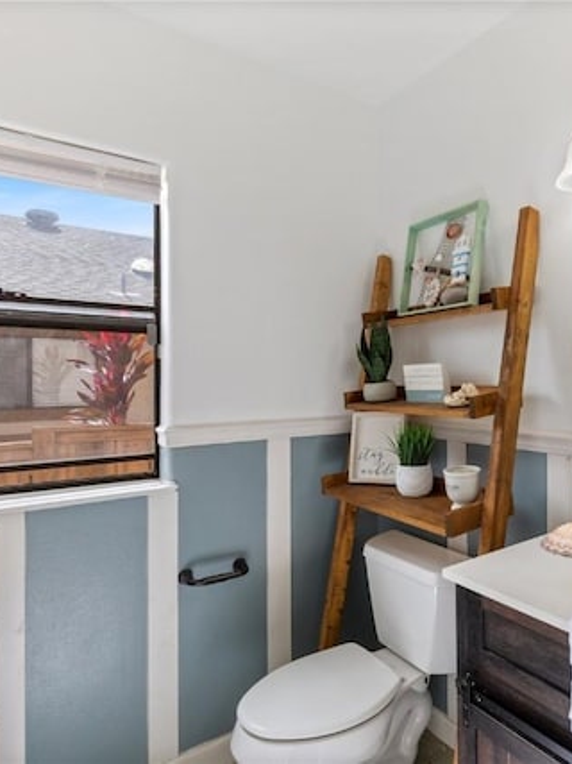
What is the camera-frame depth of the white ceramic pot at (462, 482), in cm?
139.1
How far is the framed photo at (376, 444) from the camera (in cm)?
176.2
